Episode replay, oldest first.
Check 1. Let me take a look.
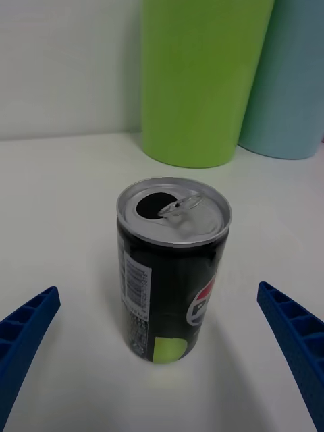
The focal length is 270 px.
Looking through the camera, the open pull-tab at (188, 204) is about 5 in away.
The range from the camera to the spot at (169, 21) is 11 in.
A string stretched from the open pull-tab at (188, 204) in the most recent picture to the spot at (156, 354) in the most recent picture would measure 4 in.
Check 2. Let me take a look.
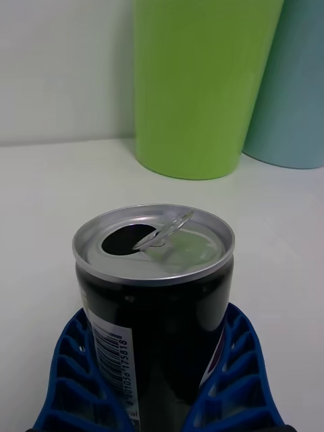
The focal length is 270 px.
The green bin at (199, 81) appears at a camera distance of 10 in.
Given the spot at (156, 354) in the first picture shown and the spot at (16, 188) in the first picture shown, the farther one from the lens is the spot at (16, 188) in the first picture shown.
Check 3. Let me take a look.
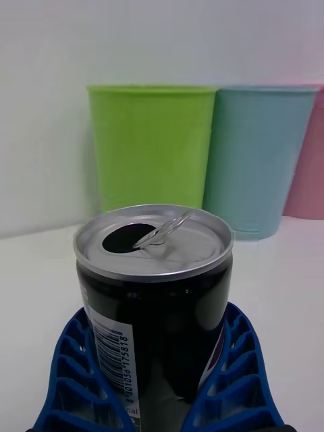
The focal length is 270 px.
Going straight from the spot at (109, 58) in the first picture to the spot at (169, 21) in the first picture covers 6 in.
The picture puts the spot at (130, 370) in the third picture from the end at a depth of 6 in.
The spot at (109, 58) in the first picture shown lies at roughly 15 in from the camera.
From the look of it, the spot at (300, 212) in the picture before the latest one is 11 in from the camera.
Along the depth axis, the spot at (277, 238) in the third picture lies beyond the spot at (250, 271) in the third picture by 3 in.
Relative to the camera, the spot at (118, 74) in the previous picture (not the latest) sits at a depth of 15 in.
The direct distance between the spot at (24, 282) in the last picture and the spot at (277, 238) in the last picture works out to 15 in.
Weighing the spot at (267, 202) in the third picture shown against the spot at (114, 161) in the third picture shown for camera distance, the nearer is the spot at (114, 161) in the third picture shown.
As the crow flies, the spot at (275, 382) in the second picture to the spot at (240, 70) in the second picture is 11 in.
